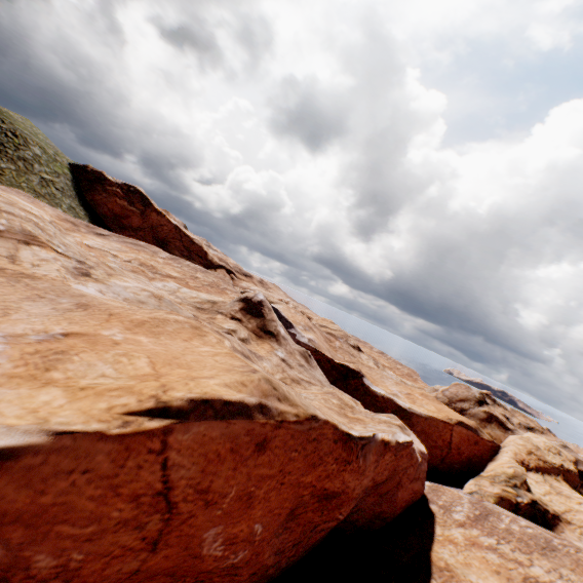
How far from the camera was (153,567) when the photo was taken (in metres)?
7.12

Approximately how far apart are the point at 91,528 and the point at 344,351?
38148 millimetres

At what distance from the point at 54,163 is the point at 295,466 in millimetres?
51741

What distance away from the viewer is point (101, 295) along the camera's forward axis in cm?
1412

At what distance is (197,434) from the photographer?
6.72 metres

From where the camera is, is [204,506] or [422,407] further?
[422,407]

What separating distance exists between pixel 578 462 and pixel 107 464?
4995 centimetres

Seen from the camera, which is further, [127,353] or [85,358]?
[127,353]

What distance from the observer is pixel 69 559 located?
228 inches

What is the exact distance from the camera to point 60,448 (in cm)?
514

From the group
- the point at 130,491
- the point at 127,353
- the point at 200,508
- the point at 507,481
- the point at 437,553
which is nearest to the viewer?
the point at 130,491

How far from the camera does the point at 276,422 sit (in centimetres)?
842

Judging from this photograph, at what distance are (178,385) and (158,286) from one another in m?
20.3

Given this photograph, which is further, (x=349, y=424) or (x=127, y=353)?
(x=349, y=424)

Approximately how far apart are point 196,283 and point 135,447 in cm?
2642

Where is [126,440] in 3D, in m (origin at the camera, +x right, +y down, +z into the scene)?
(-2.99, 2.72, 5.80)

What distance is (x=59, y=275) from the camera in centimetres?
1333

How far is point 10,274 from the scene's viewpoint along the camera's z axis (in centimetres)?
1193

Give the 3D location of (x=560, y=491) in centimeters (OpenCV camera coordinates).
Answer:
(2281, 1700, 2815)

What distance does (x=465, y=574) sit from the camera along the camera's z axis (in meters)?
15.7

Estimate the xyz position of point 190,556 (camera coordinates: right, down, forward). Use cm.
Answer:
(-242, 635, 762)

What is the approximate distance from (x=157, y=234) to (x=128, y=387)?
45.9m

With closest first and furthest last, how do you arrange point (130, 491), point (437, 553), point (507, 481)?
point (130, 491) < point (437, 553) < point (507, 481)
